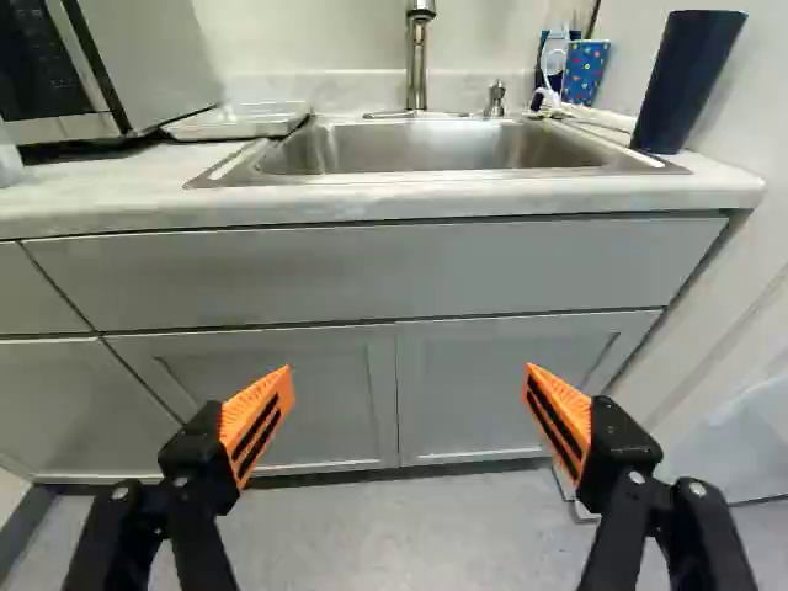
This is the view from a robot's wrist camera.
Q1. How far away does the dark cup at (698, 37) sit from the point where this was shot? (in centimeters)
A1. 34.6

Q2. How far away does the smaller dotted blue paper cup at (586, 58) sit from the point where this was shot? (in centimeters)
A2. 61.3

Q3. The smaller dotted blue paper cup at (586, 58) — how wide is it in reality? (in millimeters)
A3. 80

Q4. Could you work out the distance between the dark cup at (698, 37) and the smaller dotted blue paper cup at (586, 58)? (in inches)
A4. 13.0

